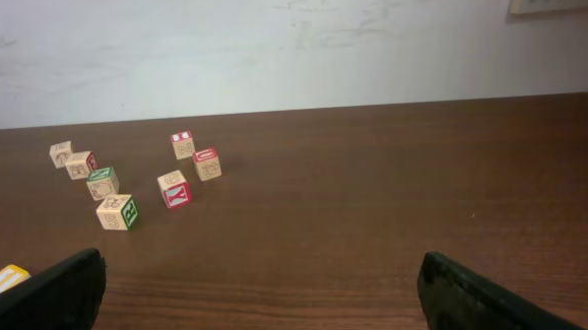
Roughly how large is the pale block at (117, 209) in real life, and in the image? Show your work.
True size: about 3.9 cm
Edge pixels: (117, 195), (117, 229)
Size in pixels = 229 - 195 = 34 px
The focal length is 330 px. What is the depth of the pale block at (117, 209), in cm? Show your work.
Distance = focal length * true size / size in pixels = 330 * 3.9 / 34 = 37.9 cm
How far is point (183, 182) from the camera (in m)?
0.40
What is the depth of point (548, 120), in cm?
49.3
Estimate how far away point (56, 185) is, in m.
0.48
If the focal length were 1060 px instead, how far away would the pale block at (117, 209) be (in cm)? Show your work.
Distance = focal length * true size / size in pixels = 1060 * 3.9 / 34 = 121.6 cm
